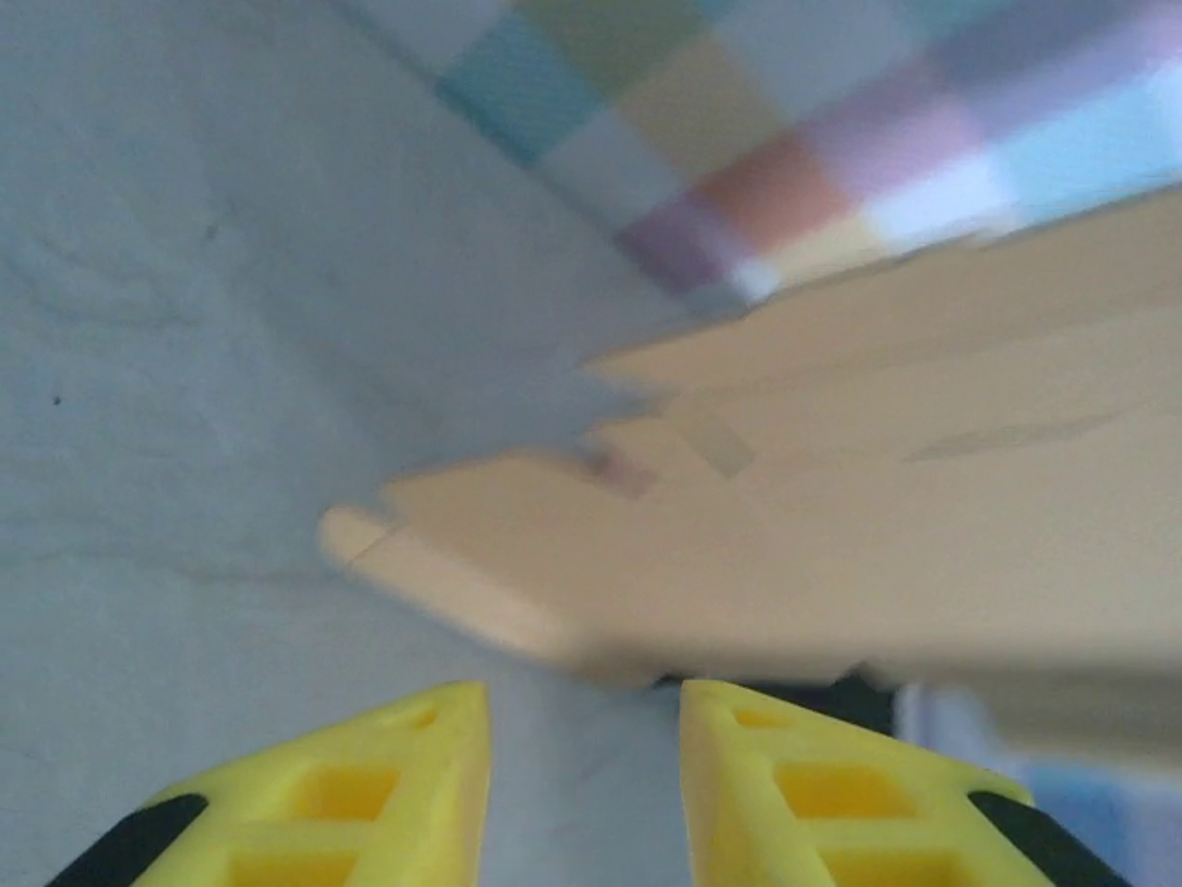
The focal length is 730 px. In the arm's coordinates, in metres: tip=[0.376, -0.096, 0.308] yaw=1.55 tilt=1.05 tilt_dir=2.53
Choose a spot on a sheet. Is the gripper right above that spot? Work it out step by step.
Sheet: pixel (887, 499)
Where the gripper would land: (76, 716)
Offset right in the picture ≈ 0.155 m
Offset up in the picture ≈ 0.063 m
Picture right, in the arm's axes = (cos(yaw), sin(yaw)) = (cos(1.55), sin(1.55)) = (0.021, 1.000)
Picture up, in the arm's axes = (-sin(yaw), cos(yaw)) = (-1.000, 0.021)
Move = offset right · picture right + offset up · picture up = 0.155 · (0.021, 1.000) + 0.063 · (-1.000, 0.021) = (-0.060, 0.156) m
Goal = tip + move = (0.376, -0.096) + (-0.060, 0.156) = (0.316, 0.060) m
Length of the move = √((-0.060)² + 0.156²) = 0.167 m
Lined up (within 0.02 m)? 0.167 ≥ 0.02, so no
